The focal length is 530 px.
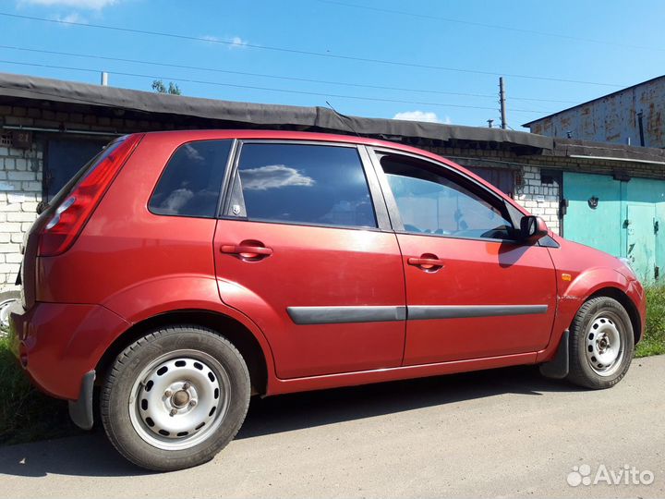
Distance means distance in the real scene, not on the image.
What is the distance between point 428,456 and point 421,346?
0.67 meters

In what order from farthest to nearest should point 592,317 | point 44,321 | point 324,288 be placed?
1. point 592,317
2. point 324,288
3. point 44,321

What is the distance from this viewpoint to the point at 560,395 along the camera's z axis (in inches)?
159

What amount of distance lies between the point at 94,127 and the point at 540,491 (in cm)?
626

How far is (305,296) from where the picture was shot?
2984mm

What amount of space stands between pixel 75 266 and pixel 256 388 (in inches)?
47.2

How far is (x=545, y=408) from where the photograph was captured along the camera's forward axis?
374 cm

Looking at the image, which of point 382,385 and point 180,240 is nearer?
point 180,240

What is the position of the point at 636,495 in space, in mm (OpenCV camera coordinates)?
(1450, 1173, 2523)

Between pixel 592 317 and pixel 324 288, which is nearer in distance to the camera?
pixel 324 288

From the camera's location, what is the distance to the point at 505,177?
9570 mm

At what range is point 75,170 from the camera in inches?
257

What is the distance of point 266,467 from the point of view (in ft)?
9.36

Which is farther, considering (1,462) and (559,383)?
(559,383)

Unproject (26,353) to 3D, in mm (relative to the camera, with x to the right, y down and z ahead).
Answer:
(-1497, 508, 2590)

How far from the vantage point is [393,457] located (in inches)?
116

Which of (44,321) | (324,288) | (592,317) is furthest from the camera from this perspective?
(592,317)

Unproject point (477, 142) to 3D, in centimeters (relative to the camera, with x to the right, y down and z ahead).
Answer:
(244, -180, 895)

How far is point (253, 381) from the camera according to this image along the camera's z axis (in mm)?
3072

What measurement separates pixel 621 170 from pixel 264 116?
7.99 meters

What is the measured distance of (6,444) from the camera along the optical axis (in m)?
3.10

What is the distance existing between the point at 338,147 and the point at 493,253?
50.7 inches

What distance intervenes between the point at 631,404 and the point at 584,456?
1.16 metres
